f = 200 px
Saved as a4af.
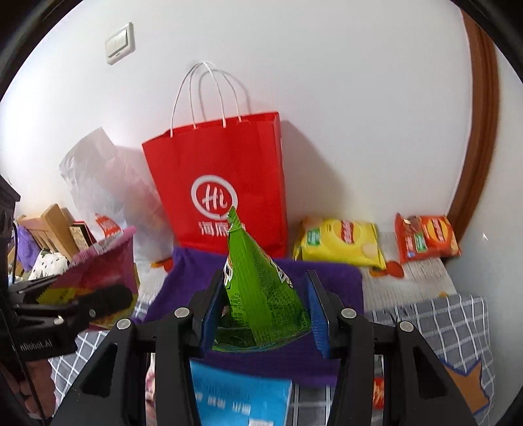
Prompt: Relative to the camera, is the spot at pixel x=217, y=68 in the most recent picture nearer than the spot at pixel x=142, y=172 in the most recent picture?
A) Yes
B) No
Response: A)

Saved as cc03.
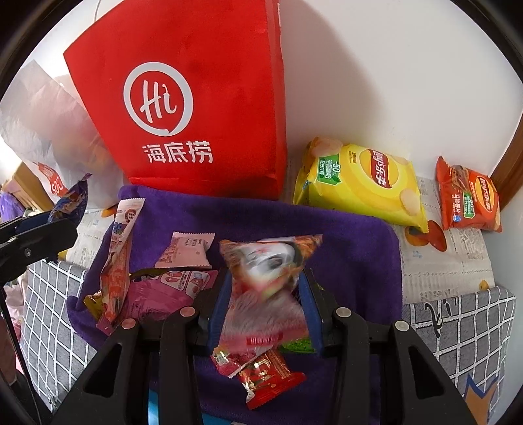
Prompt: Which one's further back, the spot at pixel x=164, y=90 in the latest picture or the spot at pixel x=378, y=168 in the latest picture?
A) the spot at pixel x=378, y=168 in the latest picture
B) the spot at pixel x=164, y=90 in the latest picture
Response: A)

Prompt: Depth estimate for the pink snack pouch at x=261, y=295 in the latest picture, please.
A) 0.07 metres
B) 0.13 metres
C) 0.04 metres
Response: B)

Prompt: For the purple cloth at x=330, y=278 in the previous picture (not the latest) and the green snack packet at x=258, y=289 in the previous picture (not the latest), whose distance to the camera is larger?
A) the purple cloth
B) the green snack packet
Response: A)

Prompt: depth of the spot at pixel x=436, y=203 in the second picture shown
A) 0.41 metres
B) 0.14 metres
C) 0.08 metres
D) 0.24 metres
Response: D)

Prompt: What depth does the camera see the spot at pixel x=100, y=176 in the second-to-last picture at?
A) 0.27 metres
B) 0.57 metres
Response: A)

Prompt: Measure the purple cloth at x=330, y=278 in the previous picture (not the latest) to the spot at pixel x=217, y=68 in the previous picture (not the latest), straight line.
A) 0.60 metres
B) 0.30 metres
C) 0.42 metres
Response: C)

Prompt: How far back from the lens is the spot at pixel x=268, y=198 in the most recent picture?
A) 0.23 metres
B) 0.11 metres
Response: A)

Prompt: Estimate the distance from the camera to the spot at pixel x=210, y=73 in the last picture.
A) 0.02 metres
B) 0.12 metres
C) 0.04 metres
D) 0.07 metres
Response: B)

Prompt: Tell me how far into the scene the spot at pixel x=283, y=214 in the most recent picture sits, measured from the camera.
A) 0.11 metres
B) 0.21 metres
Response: B)

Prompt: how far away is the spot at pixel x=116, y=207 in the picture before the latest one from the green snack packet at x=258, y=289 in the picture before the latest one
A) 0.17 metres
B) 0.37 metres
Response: B)

